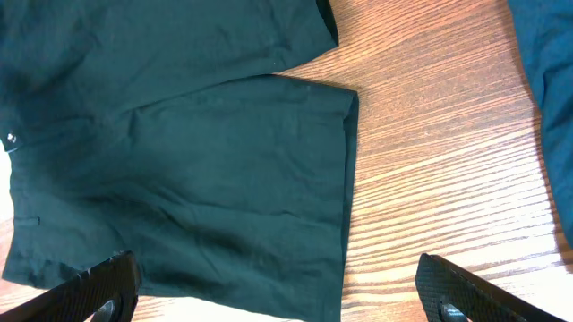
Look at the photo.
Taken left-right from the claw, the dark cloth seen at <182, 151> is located 129 mm to the left.
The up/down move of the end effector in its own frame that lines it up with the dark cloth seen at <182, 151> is 69 mm down.
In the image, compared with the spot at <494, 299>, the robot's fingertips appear higher.
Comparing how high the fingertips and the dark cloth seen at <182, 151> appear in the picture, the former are lower.
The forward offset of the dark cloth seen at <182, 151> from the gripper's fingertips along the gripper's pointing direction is 261 mm.
